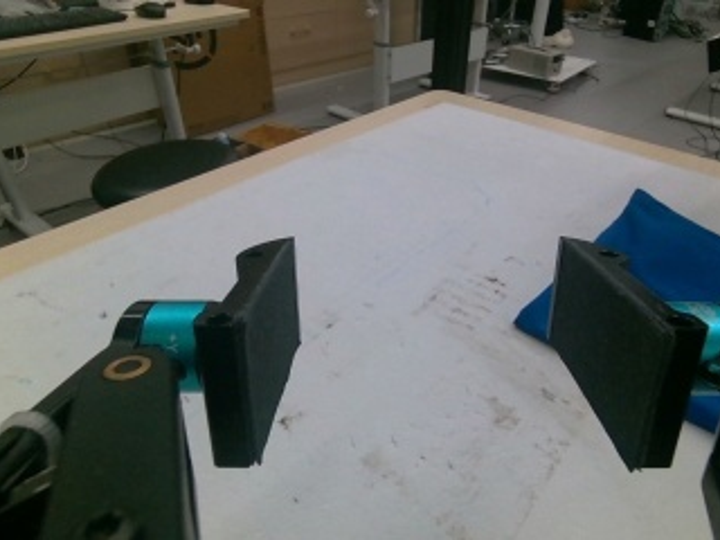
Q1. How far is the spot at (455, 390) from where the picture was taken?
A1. From the lens, the spot at (455, 390) is about 27.5 cm away.

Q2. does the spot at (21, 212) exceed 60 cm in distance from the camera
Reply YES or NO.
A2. YES.

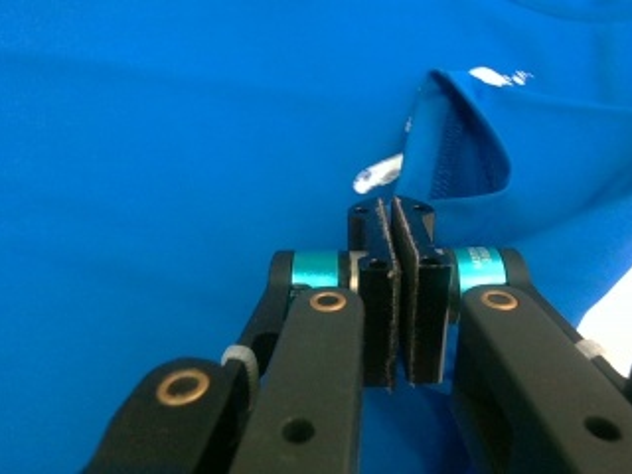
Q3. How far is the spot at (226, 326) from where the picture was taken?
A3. From the lens, the spot at (226, 326) is about 12.8 cm away.

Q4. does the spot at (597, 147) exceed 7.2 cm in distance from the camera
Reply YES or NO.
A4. YES.

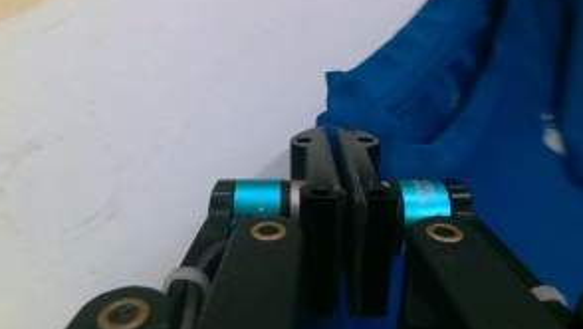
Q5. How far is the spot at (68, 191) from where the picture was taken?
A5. From the lens, the spot at (68, 191) is about 18.9 cm away.

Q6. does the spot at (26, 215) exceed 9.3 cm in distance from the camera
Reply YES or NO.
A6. YES.

